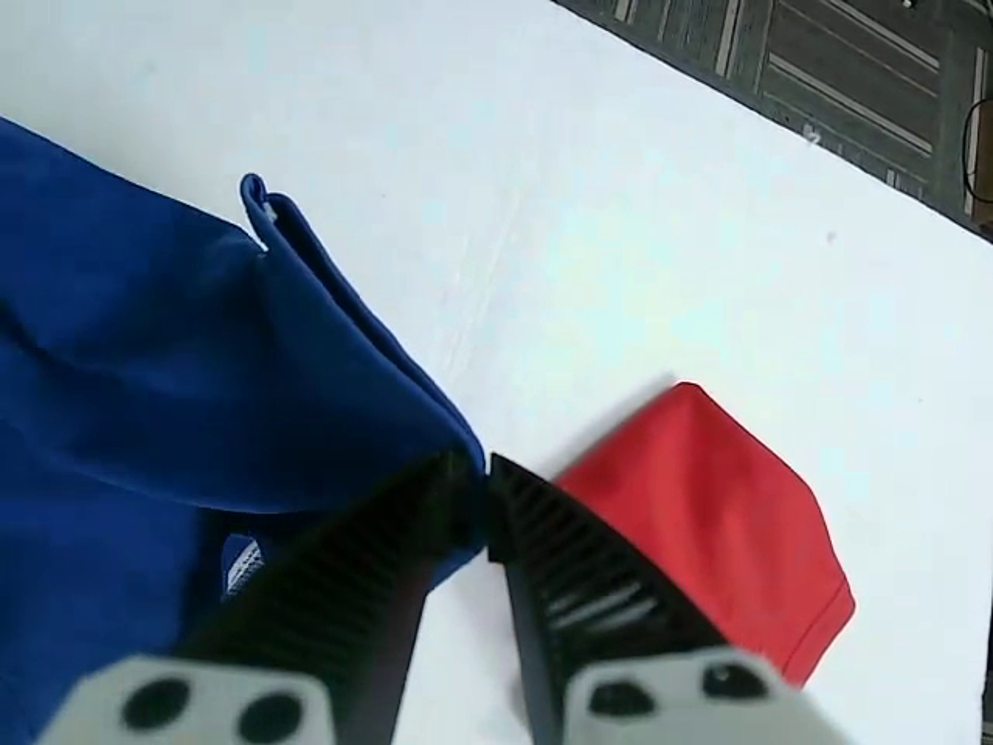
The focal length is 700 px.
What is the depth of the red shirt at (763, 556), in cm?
34.4
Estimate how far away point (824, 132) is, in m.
1.50
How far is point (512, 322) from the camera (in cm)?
36.2
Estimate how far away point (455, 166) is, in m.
0.37
